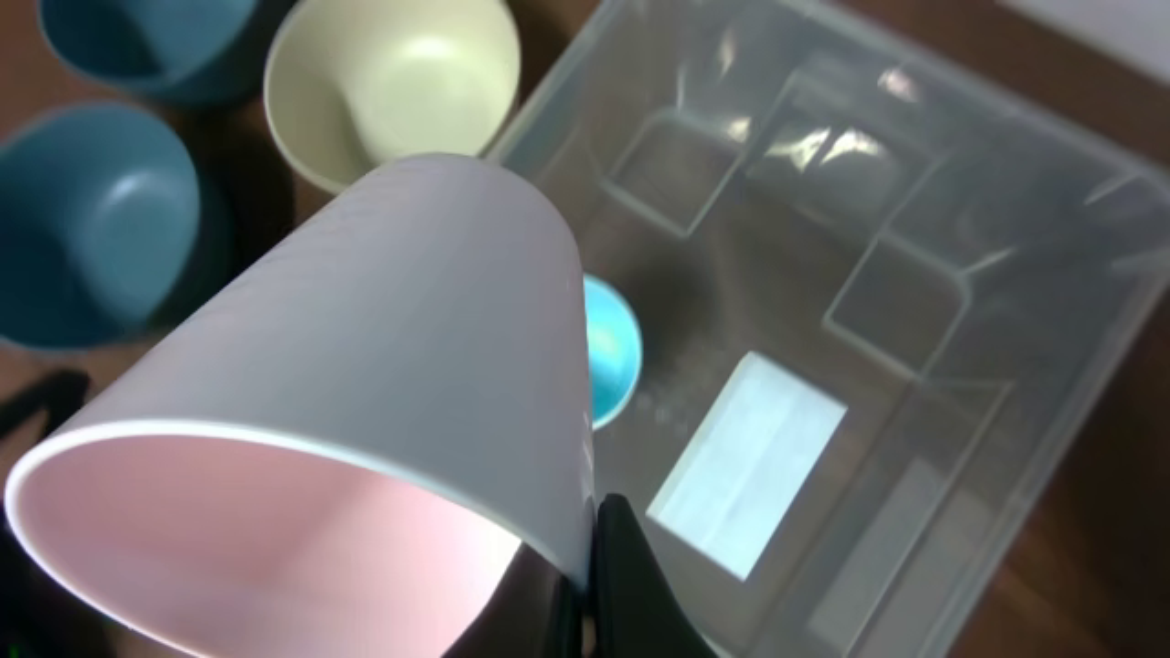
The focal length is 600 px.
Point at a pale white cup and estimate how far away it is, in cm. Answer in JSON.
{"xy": [392, 74], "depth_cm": 44.0}
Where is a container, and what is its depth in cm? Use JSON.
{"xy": [874, 244], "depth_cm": 38.7}
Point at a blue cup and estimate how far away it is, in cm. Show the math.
Pixel: (116, 227)
Edges: (116, 105), (116, 339)
Size in the image = 339 - 105 = 234 px
True size ≈ 16.0 cm
Depth = focal length × true size / size in the image = 600 × 16.0 / 234 = 41.0 cm
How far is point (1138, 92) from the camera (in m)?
0.390
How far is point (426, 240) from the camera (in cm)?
10.2
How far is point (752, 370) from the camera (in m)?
0.379
